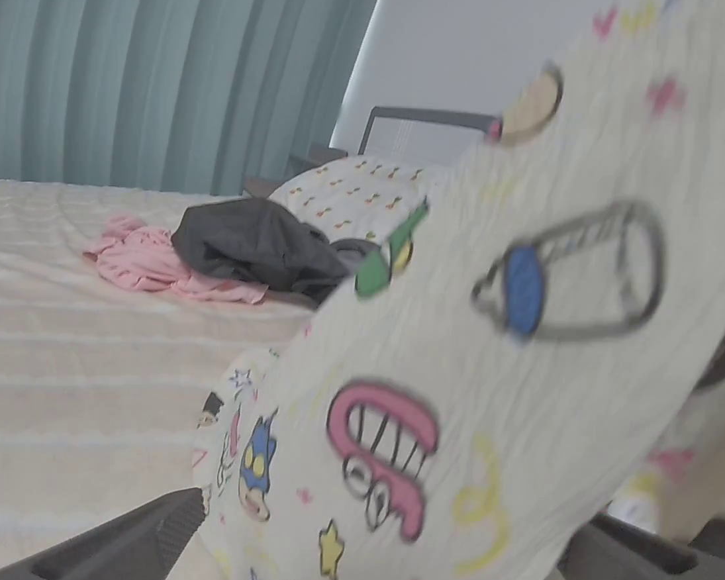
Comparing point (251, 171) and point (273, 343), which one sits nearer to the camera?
point (273, 343)

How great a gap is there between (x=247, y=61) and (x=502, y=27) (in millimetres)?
986

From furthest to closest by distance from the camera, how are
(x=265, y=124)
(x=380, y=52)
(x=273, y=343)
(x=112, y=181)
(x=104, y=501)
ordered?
1. (x=265, y=124)
2. (x=380, y=52)
3. (x=112, y=181)
4. (x=273, y=343)
5. (x=104, y=501)

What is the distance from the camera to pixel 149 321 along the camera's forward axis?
404 millimetres

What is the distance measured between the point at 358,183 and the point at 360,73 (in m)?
0.772

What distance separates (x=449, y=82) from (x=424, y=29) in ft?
1.061

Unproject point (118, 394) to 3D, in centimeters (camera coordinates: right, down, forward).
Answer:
(-24.0, 9.8, 28.2)

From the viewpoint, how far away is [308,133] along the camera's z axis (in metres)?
1.568

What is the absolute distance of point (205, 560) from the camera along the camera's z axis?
17.8 centimetres

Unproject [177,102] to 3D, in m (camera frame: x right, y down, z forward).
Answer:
(-0.711, -0.743, 1.160)

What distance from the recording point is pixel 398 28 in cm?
119.3

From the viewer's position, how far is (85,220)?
25.14 inches

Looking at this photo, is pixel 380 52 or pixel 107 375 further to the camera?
pixel 380 52

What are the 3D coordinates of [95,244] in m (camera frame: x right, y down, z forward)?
(-0.468, -0.089, 0.512)

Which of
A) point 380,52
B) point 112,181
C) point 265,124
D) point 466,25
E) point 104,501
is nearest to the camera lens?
point 104,501

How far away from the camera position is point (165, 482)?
0.730 ft

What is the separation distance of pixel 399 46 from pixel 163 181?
3.512 ft

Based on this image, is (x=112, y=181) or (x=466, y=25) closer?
(x=466, y=25)

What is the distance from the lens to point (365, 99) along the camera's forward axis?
1.357m

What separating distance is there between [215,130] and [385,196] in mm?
892

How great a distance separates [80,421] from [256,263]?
0.303 m

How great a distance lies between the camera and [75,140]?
1.003m

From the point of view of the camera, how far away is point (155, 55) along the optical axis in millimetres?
1031
